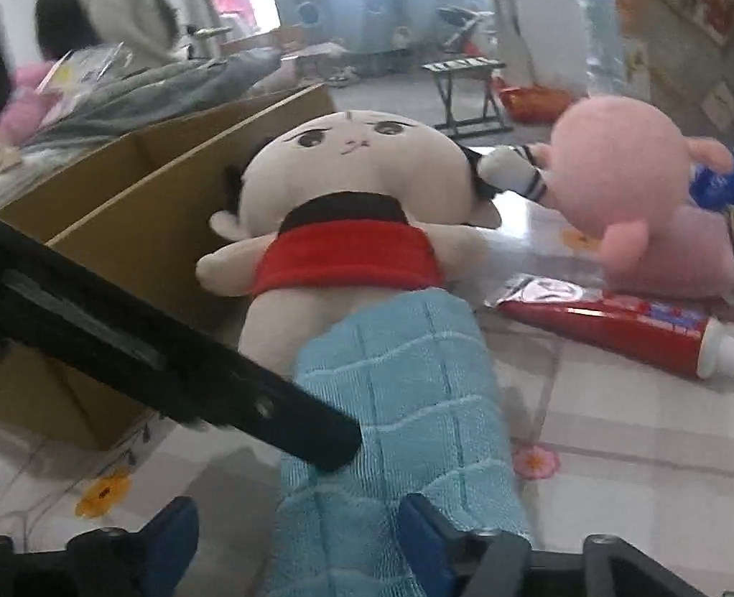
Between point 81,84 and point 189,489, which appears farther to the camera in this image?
point 81,84

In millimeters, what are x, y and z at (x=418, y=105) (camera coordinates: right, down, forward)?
(288, -1032, 2734)

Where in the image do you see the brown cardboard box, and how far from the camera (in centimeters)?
(131, 203), 28.5 centimeters

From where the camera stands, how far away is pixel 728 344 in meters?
0.207

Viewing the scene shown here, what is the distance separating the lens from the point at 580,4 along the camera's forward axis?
89.5 centimetres

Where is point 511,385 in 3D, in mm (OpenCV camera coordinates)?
(68, 39, 242)

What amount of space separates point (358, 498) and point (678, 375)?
171 mm

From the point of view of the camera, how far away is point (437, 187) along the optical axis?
280 mm

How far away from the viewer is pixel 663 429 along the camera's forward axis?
0.199 m

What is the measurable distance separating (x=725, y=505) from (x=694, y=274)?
0.144 meters

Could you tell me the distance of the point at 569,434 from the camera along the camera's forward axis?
20.8 centimetres

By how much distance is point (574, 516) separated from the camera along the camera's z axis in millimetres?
170

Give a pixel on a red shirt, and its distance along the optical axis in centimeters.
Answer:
(347, 203), 26.3 centimeters

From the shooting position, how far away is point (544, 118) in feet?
7.148

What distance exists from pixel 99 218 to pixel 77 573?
0.241m

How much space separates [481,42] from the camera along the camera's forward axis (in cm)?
306.9

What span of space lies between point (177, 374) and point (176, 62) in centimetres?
137.6

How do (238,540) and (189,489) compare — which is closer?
(238,540)

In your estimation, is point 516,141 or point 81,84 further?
point 516,141
